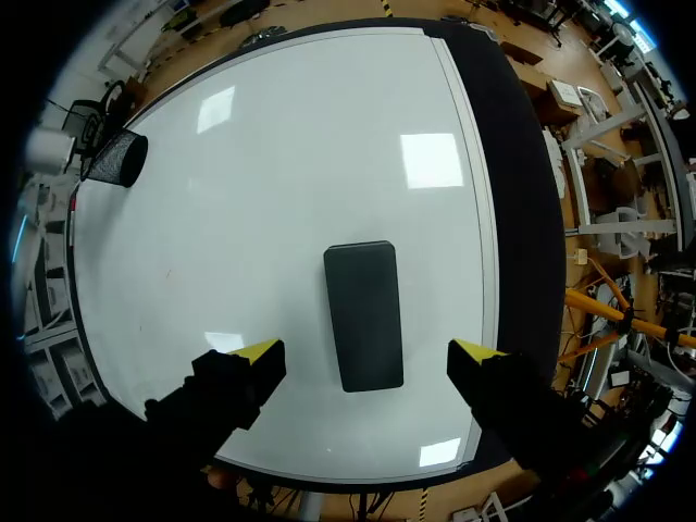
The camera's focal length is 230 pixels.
Estimate the camera's range to the point at 332,454. In inches, please. Leave out the unit.
8.0
how far away is the point at 388,215 from the camera in this shot
In inches, please. Leave out the unit.
7.1
What distance is there between the point at 209,323 and the point at 500,112, in inches? Leave out the unit.
14.9
Range to the point at 209,323, in inches? Leave out the unit.
7.7
